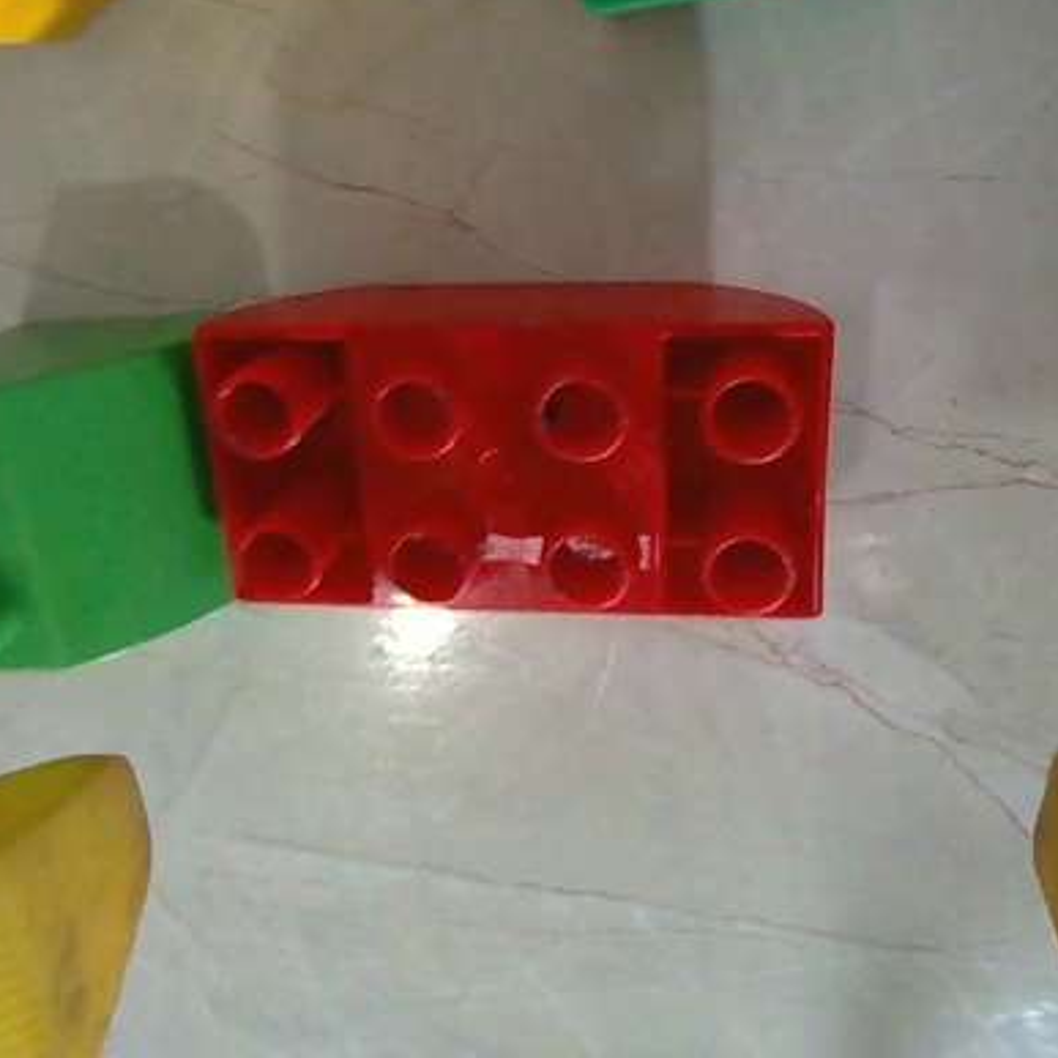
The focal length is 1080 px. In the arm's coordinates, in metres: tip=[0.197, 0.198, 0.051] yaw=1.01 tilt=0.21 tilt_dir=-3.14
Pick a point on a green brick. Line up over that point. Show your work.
Green brick: at (39, 487)
Going straight down, the gripper lands at: (625, 594)
Gap right in the image ≈ -0.056 m
Gap up in the image ≈ 0.023 m
Image right, in the arm's axes = (cos(yaw), sin(yaw)) = (cos(1.01), sin(1.01)) = (0.532, 0.847)
Image up, in the arm's axes = (-sin(yaw), cos(yaw)) = (-0.847, 0.532)
Move = gap right × image right + gap up × image up = -0.056 × (0.532, 0.847) + 0.023 × (-0.847, 0.532) = (-0.049, -0.035) m
New position = tip + move = (0.197, 0.198) + (-0.049, -0.035) = (0.148, 0.163) m
Distance to move = √((-0.049)² + (-0.035)²) = 0.060 m
Lined up before the move (within 0.02 m)? 0.060 ≥ 0.02, so no
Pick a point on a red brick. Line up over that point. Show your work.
Red brick: at (520, 452)
Going straight down, the gripper lands at: (625, 594)
Gap right in the image ≈ -0.009 m
Gap up in the image ≈ 0.025 m
Image right, in the arm's axes = (cos(yaw), sin(yaw)) = (cos(1.01), sin(1.01)) = (0.532, 0.847)
Image up, in the arm's axes = (-sin(yaw), cos(yaw)) = (-0.847, 0.532)
Move = gap right × image right + gap up × image up = -0.009 × (0.532, 0.847) + 0.025 × (-0.847, 0.532) = (-0.026, 0.006) m
New position = tip + move = (0.197, 0.198) + (-0.026, 0.006) = (0.171, 0.204) m
Distance to move = √((-0.026)² + 0.006²) = 0.027 m
Lined up before the move (within 0.02 m)? 0.027 ≥ 0.02, so no
